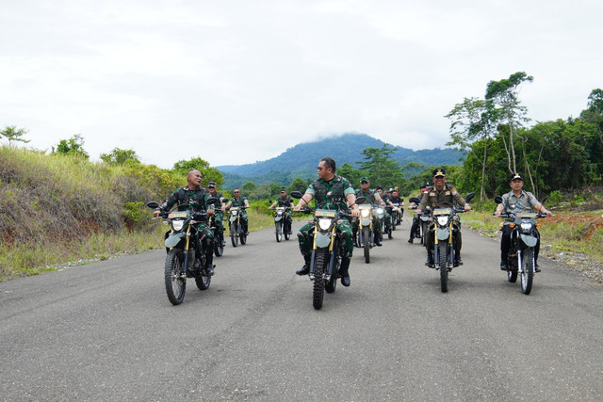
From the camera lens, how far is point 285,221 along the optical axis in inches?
720

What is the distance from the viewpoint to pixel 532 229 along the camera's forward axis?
291 inches

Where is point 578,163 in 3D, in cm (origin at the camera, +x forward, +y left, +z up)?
(4956, -3004, 409)

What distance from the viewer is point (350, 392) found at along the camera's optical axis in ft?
11.4

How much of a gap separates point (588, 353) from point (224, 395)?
3.41 meters

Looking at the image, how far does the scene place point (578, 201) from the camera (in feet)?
127

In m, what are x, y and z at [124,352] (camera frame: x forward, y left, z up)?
(4.41, 1.71, -1.47)

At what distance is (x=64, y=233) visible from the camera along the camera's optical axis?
14.4 metres

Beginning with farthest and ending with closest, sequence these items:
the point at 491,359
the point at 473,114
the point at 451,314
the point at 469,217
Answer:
the point at 473,114 → the point at 469,217 → the point at 451,314 → the point at 491,359

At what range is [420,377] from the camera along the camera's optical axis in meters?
3.73

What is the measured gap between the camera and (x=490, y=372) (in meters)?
3.85

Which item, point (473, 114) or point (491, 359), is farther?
point (473, 114)

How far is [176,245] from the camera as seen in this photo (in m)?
6.79

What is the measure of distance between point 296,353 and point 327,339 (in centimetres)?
55

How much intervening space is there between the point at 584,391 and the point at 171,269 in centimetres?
495

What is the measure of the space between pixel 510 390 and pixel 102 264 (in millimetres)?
10017

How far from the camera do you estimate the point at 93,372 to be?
12.8 ft

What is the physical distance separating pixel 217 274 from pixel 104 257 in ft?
15.2

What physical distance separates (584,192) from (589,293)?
4234cm

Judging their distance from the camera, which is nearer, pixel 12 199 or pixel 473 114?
pixel 12 199

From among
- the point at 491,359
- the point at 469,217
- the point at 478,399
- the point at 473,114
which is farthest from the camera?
the point at 473,114

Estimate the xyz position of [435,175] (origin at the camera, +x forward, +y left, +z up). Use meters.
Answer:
(9.03, -2.66, 0.50)

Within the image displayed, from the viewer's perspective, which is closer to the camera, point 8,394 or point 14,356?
point 8,394
